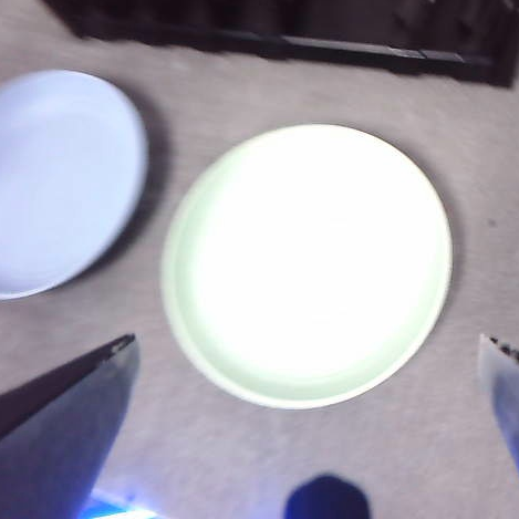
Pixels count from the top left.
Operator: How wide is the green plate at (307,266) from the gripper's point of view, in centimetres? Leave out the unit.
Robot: 21.4
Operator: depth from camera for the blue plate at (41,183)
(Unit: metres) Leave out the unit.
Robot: 0.428
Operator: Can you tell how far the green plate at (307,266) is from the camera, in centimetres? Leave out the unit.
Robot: 36.4
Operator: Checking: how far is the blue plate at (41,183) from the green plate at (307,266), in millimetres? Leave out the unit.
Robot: 247
